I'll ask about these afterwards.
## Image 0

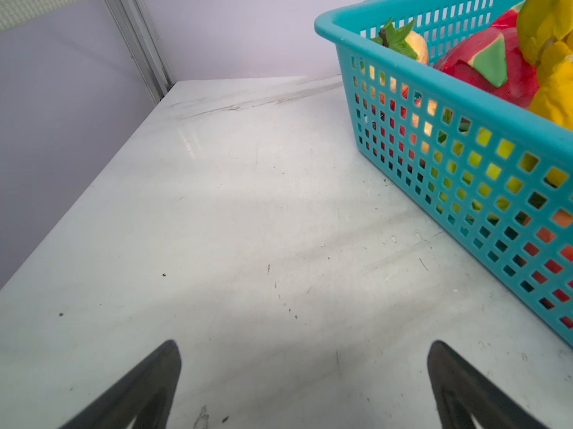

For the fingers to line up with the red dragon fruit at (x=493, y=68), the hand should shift 14 centimeters to the right.
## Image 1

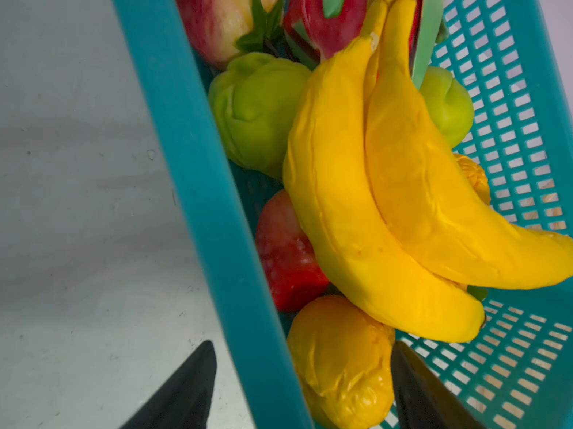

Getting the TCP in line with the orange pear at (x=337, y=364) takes 2 centimeters to the right and 2 centimeters down.
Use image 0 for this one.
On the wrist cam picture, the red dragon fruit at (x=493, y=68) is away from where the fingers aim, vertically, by 10 centimeters up.
